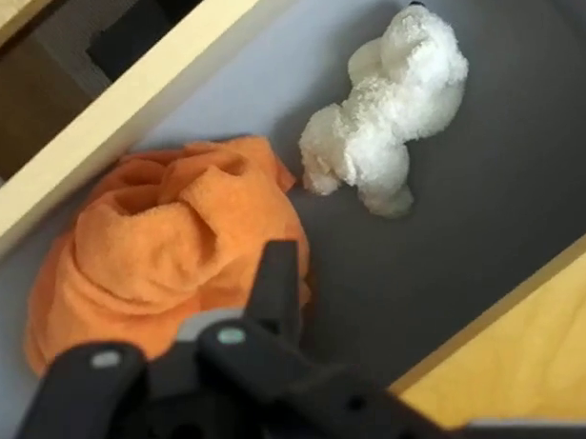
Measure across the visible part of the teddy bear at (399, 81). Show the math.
Physical size ≈ 15.8 cm
Edges: (349, 185), (433, 12)
Size in the image = √((433 − 349)² + (185 − 12)²) = 192 px
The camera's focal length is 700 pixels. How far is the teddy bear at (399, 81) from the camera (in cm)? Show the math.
Distance = focal length × physical size ÷ size in the image = 700 × 15.8 ÷ 192 = 57.6 cm
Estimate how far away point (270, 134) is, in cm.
66.8
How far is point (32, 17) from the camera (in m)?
0.514
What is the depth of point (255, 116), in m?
0.664
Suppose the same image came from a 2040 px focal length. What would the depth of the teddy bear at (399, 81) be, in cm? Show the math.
Distance = focal length × physical size ÷ size in the image = 2040 × 15.8 ÷ 192 = 167.9 cm
